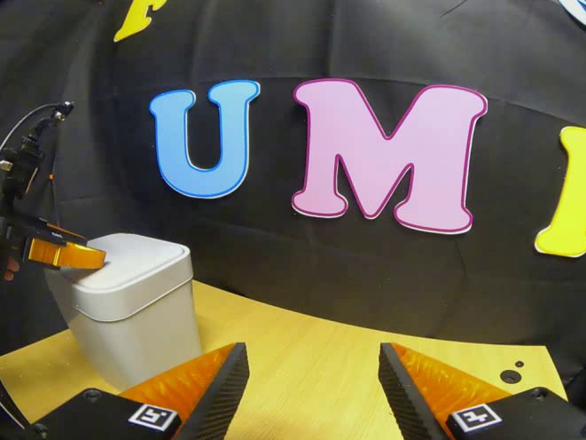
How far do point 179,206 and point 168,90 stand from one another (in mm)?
369

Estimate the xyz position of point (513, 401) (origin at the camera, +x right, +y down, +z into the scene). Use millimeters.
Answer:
(75, 70, 54)

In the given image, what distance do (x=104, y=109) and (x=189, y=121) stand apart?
0.491m

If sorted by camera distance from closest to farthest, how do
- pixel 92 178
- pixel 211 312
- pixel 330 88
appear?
pixel 330 88
pixel 211 312
pixel 92 178

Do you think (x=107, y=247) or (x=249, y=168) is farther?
(x=249, y=168)

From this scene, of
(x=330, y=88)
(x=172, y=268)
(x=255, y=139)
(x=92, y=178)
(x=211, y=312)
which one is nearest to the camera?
(x=172, y=268)

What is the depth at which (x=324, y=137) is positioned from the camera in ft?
1.683

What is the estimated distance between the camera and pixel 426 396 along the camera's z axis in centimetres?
8.0

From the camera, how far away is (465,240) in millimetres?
456

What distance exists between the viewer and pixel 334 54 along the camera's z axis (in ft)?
1.489

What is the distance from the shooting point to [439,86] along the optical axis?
390 mm

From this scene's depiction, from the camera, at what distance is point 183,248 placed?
0.439m

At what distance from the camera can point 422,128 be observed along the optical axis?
42.8 centimetres

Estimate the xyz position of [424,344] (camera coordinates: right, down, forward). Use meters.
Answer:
(0.306, 0.333, 0.554)

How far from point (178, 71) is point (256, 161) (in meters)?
0.375

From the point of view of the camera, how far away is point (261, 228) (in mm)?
652

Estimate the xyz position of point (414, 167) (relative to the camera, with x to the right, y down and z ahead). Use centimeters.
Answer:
(21.2, -10.7, 45.7)

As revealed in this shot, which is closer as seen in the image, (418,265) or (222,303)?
(418,265)

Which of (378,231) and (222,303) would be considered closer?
(378,231)

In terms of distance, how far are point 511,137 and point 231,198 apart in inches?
24.01

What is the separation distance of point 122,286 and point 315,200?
39.5cm

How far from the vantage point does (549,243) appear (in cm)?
37.1

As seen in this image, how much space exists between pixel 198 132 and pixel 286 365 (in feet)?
2.090
